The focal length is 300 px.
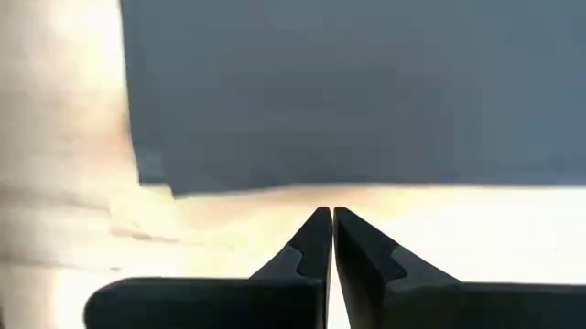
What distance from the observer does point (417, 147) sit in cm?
11.4

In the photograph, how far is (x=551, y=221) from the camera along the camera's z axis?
0.13 metres

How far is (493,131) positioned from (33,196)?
19.0cm

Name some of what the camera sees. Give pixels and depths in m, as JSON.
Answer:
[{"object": "black sheet", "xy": [349, 91], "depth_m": 0.109}]

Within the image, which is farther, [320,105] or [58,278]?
[58,278]

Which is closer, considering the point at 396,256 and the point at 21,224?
the point at 396,256

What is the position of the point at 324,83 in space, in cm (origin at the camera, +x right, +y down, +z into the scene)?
(1.1, -3.1, 10.8)

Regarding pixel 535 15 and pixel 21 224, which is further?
pixel 21 224

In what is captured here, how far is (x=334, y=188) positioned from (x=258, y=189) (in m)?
0.03

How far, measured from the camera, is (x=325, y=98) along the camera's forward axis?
110mm

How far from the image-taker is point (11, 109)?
0.12 m

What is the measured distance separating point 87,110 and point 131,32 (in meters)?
0.04

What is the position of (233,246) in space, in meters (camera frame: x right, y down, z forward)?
(-0.028, 0.035, 0.131)

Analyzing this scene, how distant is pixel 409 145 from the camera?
114 millimetres

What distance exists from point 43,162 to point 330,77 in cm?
12.2

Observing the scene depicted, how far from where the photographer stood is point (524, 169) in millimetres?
119

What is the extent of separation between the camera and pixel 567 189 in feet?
0.40

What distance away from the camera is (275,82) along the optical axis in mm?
108
